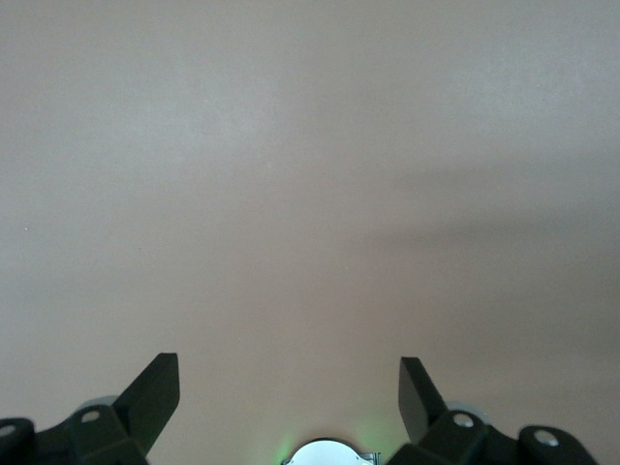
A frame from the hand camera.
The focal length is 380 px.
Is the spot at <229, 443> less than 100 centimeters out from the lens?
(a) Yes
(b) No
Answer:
(a) Yes
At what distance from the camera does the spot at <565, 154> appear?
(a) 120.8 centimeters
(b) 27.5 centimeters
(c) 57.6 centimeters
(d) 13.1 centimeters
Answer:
(c) 57.6 centimeters
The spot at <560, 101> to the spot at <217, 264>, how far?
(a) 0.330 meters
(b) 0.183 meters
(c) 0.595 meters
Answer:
(c) 0.595 meters
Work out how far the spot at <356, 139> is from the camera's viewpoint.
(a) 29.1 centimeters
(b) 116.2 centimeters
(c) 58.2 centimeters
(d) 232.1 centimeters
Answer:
(c) 58.2 centimeters
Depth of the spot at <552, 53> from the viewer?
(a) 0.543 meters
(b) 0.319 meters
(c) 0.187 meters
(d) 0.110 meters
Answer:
(a) 0.543 meters
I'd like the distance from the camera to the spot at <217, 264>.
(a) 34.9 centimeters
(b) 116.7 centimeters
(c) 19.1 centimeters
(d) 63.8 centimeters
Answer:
(d) 63.8 centimeters
